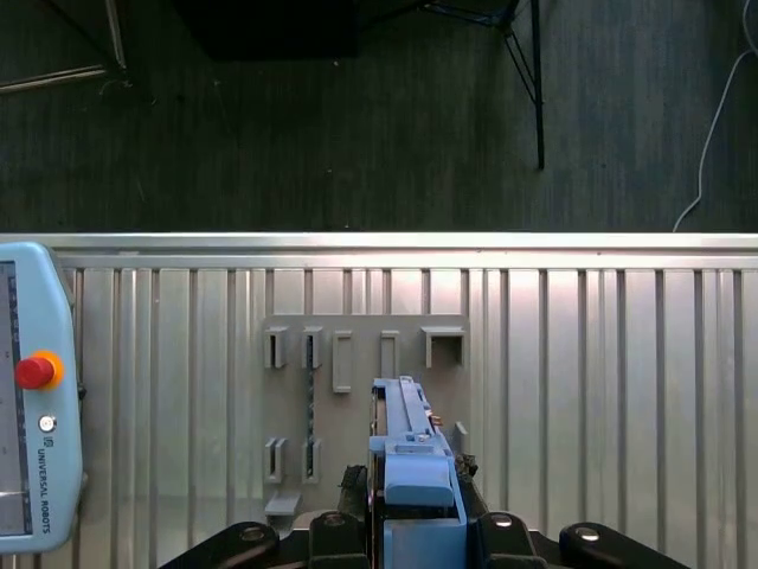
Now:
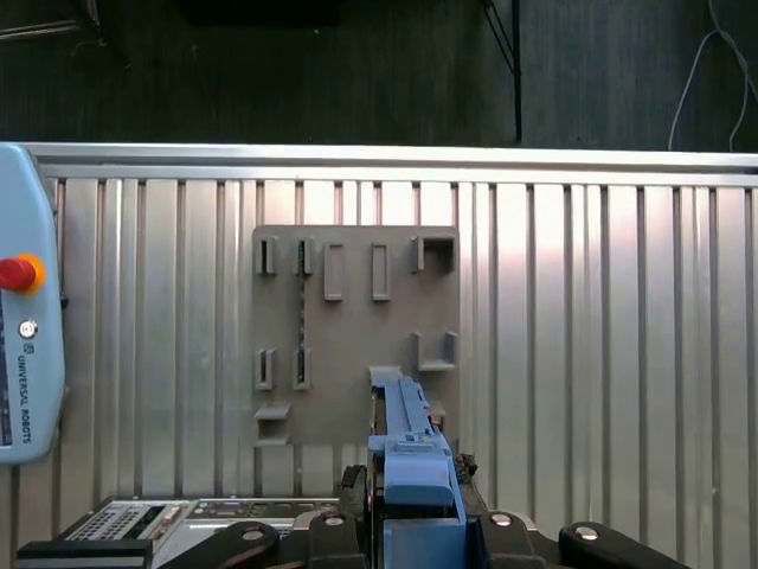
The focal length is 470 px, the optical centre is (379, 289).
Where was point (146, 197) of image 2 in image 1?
[159, 285]
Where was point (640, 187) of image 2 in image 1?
[659, 271]
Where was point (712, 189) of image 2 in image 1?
[737, 271]
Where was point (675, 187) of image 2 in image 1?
[697, 270]
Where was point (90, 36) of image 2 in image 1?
[117, 76]
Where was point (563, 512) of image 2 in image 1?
out of view
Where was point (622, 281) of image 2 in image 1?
[639, 368]
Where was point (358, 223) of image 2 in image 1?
[367, 313]
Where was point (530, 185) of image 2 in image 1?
[543, 270]
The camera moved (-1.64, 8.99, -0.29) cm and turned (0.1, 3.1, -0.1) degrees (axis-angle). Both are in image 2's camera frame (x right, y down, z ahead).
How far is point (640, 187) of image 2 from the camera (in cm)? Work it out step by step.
In image 1: (659, 271)
Lens distortion: small
Corrected for the turn = (659, 271) rotated by (-0.1, -3.1, 0.1) degrees = (626, 273)
Disparity in y = 273 - 187 = 86 px
Pixels from centre = 273 - 289 = -16 px
Depth = (focal length · move down - pixels from centre · move ahead) / disparity = (470 · 8.99 - (-16) · (-0.29)) / 86 = (4225.3 - 4.64) / 86 = 4220.66 / 86 = 49.1 cm
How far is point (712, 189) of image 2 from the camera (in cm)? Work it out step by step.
In image 1: (737, 271)
Lens distortion: small
Corrected for the turn = (737, 271) rotated by (-0.1, -3.1, 0.1) degrees = (698, 273)
Disparity in y = 273 - 189 = 84 px
Pixels from centre = 273 - 289 = -16 px
Depth = (focal length · move down - pixels from centre · move ahead) / disparity = (470 · 8.99 - (-16) · (-0.29)) / 84 = (4225.3 - 4.64) / 84 = 4220.66 / 84 = 50.2 cm
